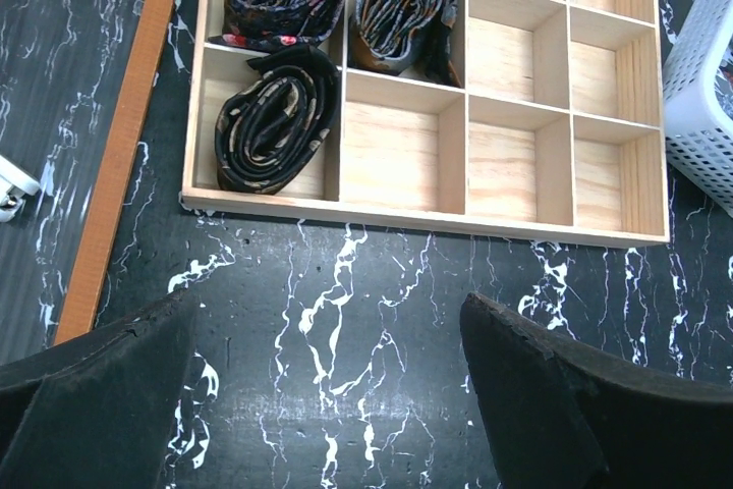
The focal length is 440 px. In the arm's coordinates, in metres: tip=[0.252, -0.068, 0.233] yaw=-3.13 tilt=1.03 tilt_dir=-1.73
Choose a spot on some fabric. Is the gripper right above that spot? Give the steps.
Fabric: pixel (274, 121)
Where the gripper would land: (256, 303)
Gap right in the image ≈ 0.000 m
Gap up in the image ≈ 0.123 m
Image right, in the arm's axes = (cos(yaw), sin(yaw)) = (cos(-3.13), sin(-3.13)) = (-1.000, -0.012)
Image up, in the arm's axes = (-sin(yaw), cos(yaw)) = (0.012, -1.000)
Move = gap right × image right + gap up × image up = 0.000 × (-1.000, -0.012) + 0.123 × (0.012, -1.000) = (0.001, -0.123) m
New position = tip + move = (0.252, -0.068) + (0.001, -0.123) = (0.253, -0.191) m
Distance to move = √(0.001² + (-0.123)²) = 0.123 m
Lined up (within 0.02 m)? 0.123 ≥ 0.02, so no
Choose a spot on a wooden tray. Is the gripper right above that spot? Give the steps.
Wooden tray: pixel (520, 155)
Where the gripper would land: (256, 303)
Gap right in the image ≈ 0.255 m
Gap up in the image ≈ 0.146 m
Image right, in the arm's axes = (cos(yaw), sin(yaw)) = (cos(-3.13), sin(-3.13)) = (-1.000, -0.012)
Image up, in the arm's axes = (-sin(yaw), cos(yaw)) = (0.012, -1.000)
Move = gap right × image right + gap up × image up = 0.255 × (-1.000, -0.012) + 0.146 × (0.012, -1.000) = (-0.253, -0.149) m
New position = tip + move = (0.252, -0.068) + (-0.253, -0.149) = (-0.001, -0.217) m
Distance to move = √((-0.253)² + (-0.149)²) = 0.294 m
Lined up (within 0.02 m)? 0.294 ≥ 0.02, so no
